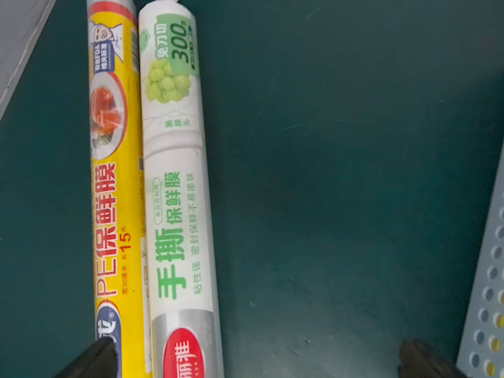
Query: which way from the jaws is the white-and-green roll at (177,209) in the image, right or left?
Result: left
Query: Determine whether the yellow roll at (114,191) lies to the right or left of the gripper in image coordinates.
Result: left
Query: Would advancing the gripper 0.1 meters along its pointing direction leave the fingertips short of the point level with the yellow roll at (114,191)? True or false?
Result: true
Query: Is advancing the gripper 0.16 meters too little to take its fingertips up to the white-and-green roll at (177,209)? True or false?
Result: false
